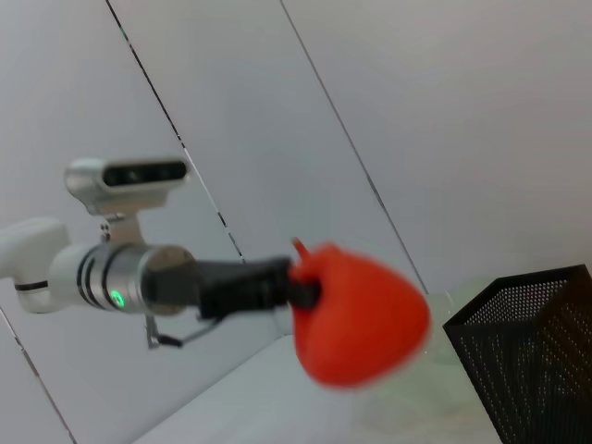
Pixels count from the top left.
Is point (334,177) or point (127,74) the nearer one? Answer in JSON.
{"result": "point (334,177)"}

Between the pen holder at pixel (532,352) and point (127,74), how far is it, in cm? Answer in JSON.
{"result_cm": 90.8}

If I'm looking through this camera, how far away is the pen holder at pixel (532,352), in cm? Answer in JSON.
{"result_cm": 33.7}

Along the viewing direction, how far away is point (479,16), in cm? Answer in JSON.
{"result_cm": 57.5}

Please determine how far apart point (538,167) and point (479,16) are. In cm, please. Answer in JSON.
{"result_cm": 16.8}

What's the camera depth reading for point (418,76), in cm? Answer in JSON.
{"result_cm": 65.3}

